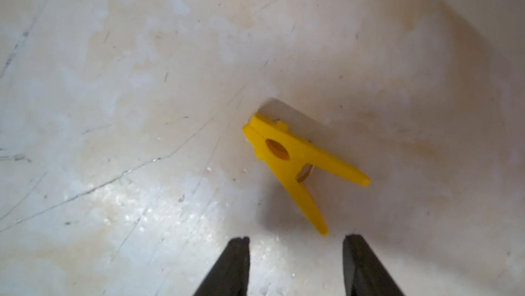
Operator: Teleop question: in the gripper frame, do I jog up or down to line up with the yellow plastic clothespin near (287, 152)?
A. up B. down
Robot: A.
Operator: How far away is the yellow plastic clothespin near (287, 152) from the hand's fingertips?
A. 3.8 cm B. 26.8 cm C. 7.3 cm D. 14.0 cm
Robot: A.
